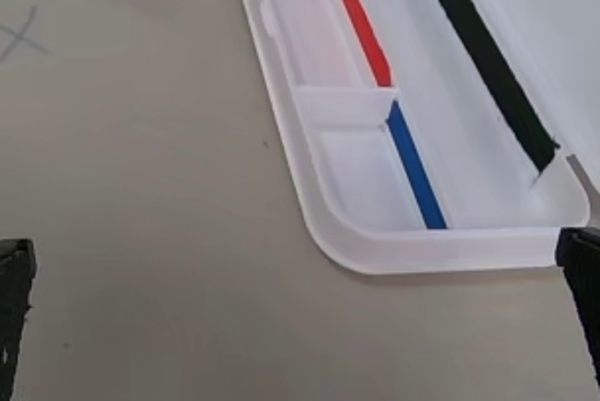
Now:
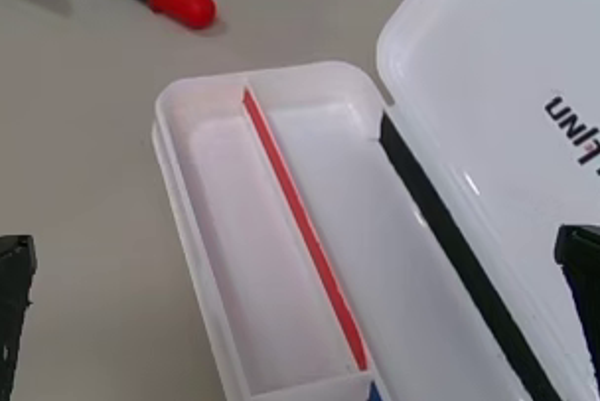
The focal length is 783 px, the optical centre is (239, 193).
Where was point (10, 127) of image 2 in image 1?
out of view
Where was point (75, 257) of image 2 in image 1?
out of view
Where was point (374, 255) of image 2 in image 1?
[402, 34]
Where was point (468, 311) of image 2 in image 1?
[477, 82]
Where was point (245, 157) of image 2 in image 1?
out of view
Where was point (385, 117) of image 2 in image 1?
out of view
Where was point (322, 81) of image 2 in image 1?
out of view
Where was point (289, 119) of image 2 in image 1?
out of view
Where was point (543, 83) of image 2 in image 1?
out of view
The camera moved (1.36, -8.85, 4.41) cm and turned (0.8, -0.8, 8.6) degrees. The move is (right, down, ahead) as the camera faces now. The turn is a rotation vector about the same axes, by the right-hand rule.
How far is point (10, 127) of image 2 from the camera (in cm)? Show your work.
Same point in image 1: out of view, so can't triangulate
Depth by eye ~ 31.1 cm
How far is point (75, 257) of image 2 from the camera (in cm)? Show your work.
Same point in image 1: out of view, so can't triangulate
Depth by eye ~ 26.6 cm
